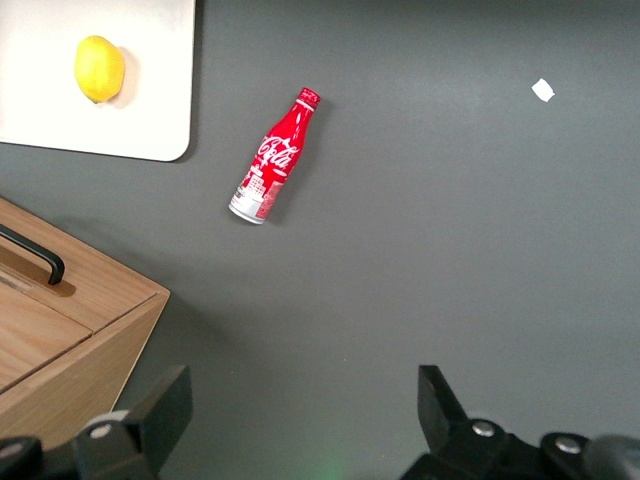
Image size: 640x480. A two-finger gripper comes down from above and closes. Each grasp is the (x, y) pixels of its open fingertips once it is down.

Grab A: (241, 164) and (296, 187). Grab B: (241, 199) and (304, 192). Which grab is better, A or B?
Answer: A

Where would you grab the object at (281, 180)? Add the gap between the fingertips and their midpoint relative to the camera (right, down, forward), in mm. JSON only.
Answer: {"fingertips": [[255, 141], [302, 169]], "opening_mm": 72, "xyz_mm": [-61, -114, 515]}

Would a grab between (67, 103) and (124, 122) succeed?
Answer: No

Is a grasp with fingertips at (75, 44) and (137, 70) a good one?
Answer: Yes

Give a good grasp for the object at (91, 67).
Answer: [[102, 34], [110, 106]]

